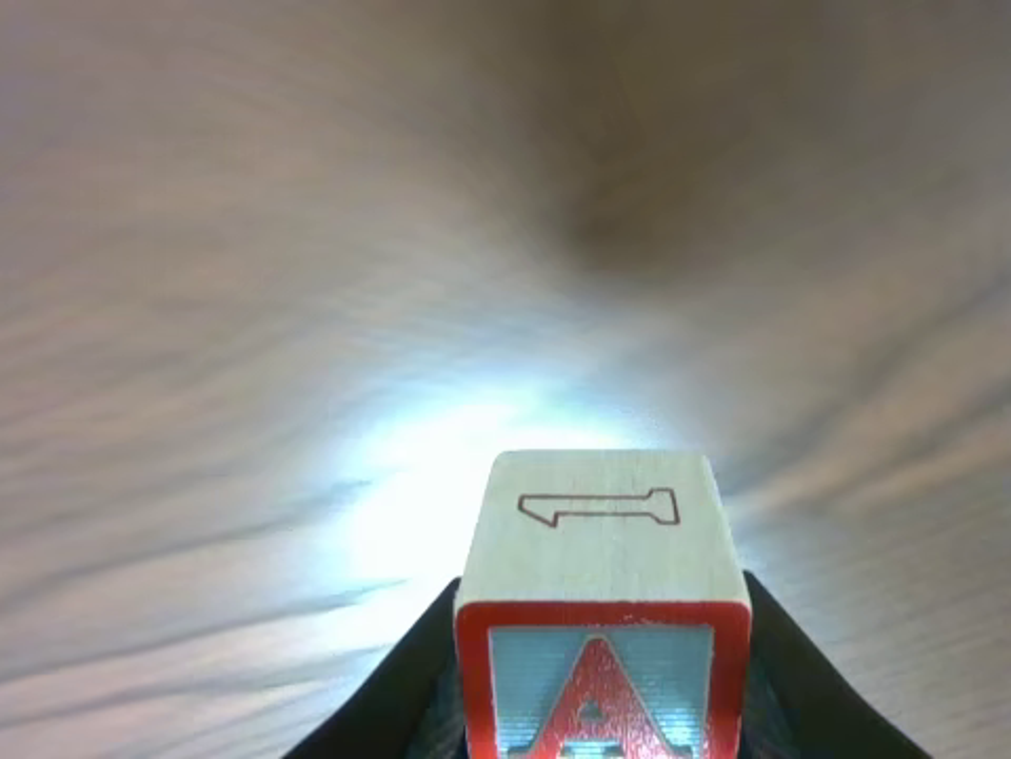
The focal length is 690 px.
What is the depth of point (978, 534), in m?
0.164
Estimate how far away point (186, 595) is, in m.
0.170
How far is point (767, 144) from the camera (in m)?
0.132
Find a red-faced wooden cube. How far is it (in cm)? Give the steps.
Position in the image: (605, 612)
Endpoints: (456, 605), (748, 605)
Span in pixels = 748 − 456 = 292 px
True span ≈ 2.9 cm
Distance from the camera = focal length × true span ÷ span in pixels = 690 × 2.9 ÷ 292 = 6.9 cm
